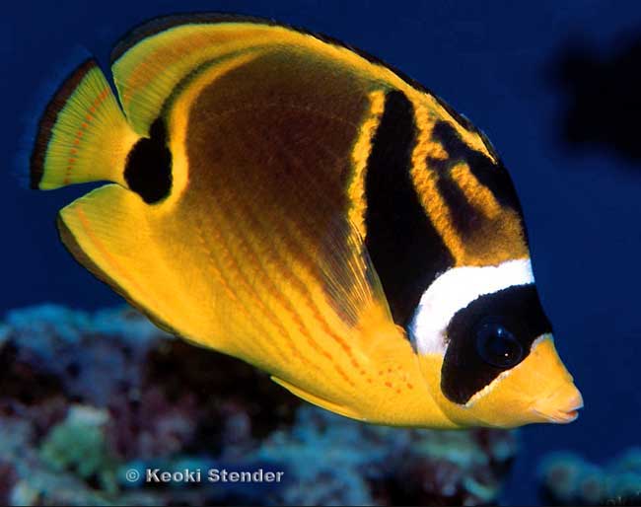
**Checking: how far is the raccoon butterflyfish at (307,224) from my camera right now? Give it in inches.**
That's 11 inches.

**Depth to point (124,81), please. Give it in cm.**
I'd say 30 centimeters.

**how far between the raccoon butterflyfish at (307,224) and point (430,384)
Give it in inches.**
About 2 inches.

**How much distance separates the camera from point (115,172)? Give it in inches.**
12 inches from the camera.

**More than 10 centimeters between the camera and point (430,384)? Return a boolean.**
true

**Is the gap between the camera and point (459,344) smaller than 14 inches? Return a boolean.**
true

